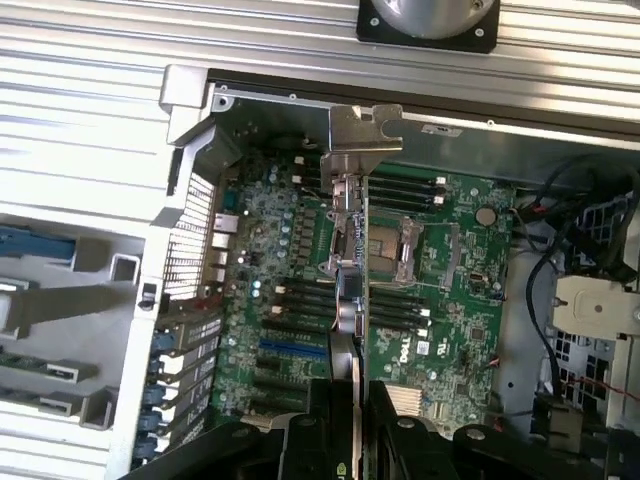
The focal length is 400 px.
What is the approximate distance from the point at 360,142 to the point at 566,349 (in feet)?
1.19

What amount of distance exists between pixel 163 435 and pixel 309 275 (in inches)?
7.68

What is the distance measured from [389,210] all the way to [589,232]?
0.19 metres

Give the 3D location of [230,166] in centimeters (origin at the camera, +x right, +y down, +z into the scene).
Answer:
(-9.2, -8.1, 40.9)

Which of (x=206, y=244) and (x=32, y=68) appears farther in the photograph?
(x=32, y=68)

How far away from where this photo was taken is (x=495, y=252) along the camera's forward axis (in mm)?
401

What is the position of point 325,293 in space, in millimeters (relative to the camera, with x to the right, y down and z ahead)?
(7, 51, 410)

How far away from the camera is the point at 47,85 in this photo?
478mm

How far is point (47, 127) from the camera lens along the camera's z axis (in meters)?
0.47

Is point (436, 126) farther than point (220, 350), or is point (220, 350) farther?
point (220, 350)

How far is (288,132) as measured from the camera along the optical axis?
37.0cm

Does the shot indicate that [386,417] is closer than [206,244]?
Yes

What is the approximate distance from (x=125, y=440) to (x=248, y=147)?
0.27 metres

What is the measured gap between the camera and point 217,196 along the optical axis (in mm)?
400

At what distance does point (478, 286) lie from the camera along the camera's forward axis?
395 mm

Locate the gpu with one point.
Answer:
(353, 291)

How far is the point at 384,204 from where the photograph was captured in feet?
1.36

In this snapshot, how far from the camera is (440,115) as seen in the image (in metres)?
0.27
